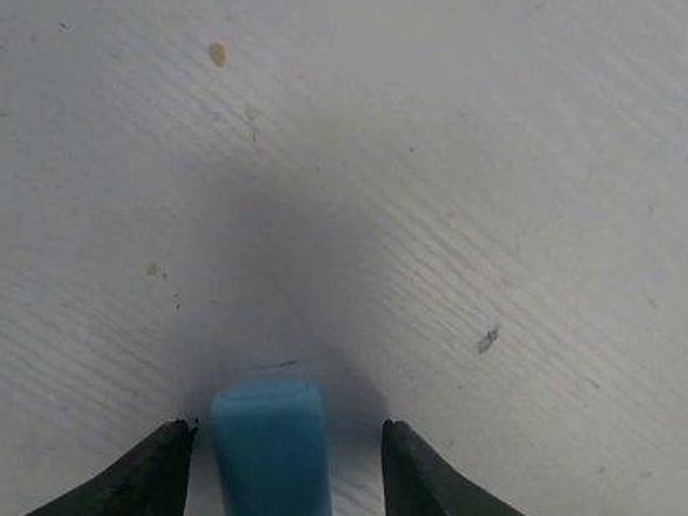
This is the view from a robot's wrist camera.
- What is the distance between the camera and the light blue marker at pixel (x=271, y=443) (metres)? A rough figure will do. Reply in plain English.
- The depth of the light blue marker is 0.13 m.
